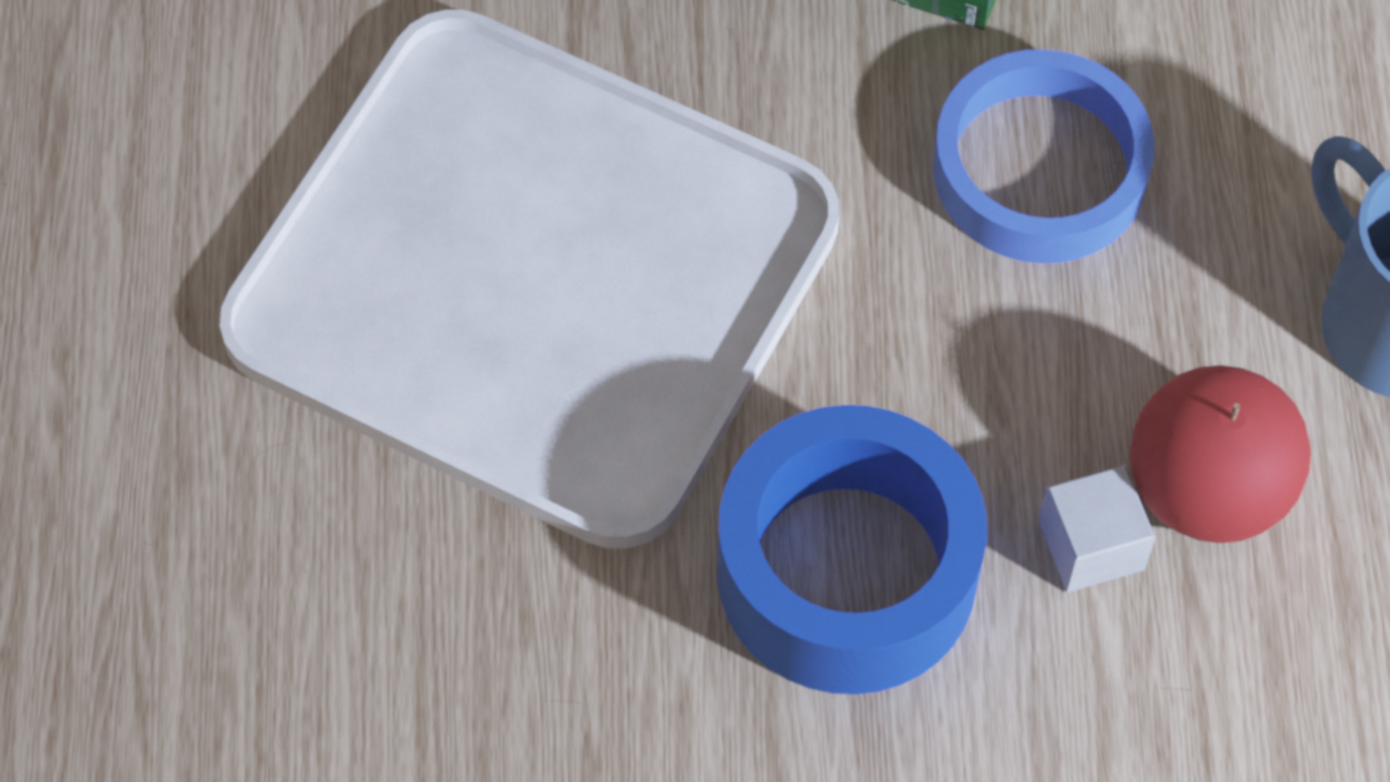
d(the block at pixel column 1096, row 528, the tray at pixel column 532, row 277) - 0.9 ft.
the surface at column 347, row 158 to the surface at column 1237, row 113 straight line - 1.3 ft.
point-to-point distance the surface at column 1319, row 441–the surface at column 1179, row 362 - 0.2 ft.
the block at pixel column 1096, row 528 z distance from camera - 4.3 ft.
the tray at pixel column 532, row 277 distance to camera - 4.6 ft.
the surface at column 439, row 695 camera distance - 4.3 ft.
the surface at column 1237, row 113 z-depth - 4.7 ft.
